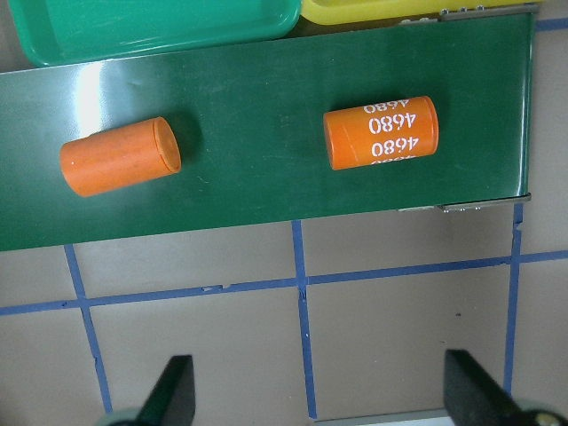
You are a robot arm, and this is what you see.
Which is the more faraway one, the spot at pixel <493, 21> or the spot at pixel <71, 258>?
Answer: the spot at pixel <71, 258>
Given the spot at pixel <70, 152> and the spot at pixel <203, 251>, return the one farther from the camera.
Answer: the spot at pixel <203, 251>
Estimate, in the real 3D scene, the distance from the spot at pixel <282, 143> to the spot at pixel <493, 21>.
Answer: around 0.193 meters
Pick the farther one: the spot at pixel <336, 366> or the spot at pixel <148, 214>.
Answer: the spot at pixel <336, 366>
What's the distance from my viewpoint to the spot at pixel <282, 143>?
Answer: around 0.349 meters
